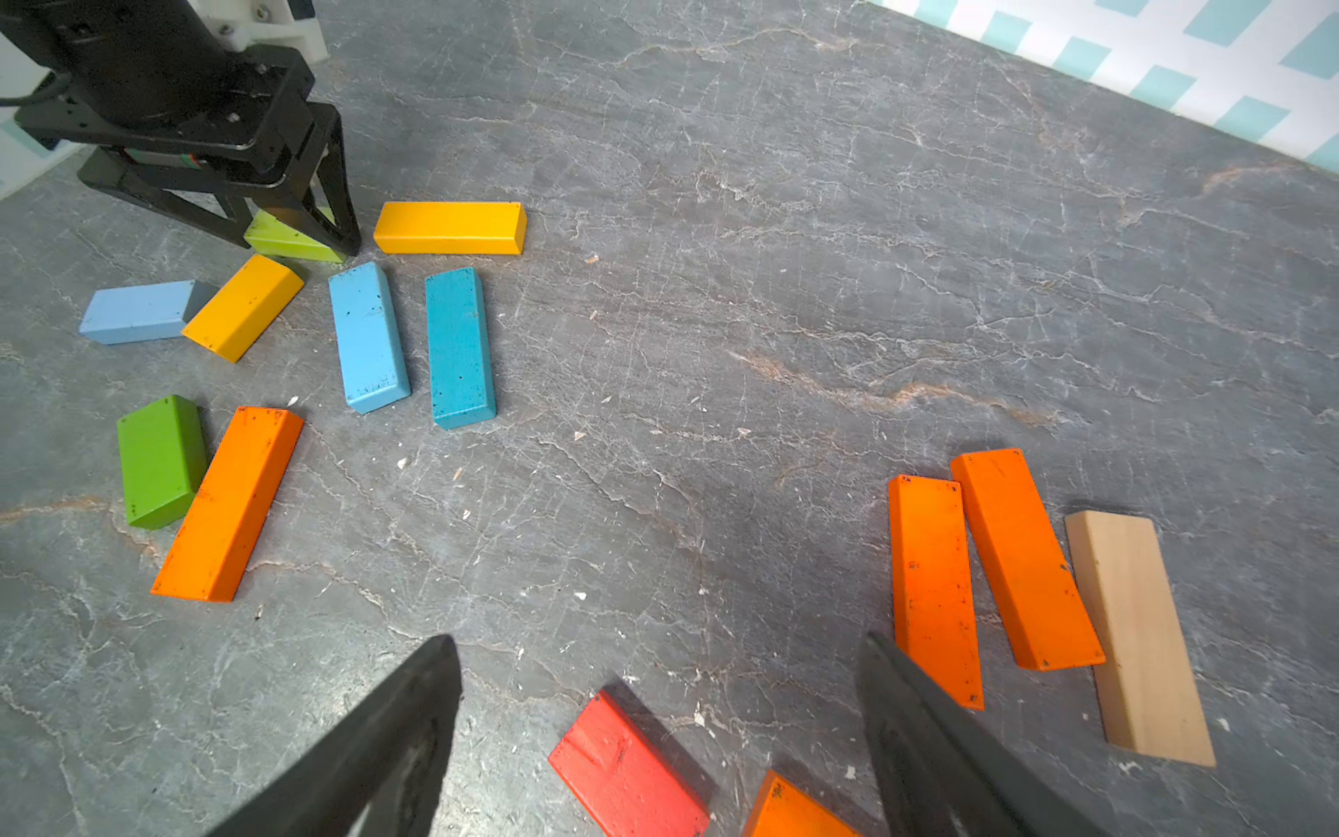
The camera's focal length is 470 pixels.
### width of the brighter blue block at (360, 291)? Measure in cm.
3.4 cm.

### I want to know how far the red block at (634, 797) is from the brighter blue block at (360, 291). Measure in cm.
28.4 cm.

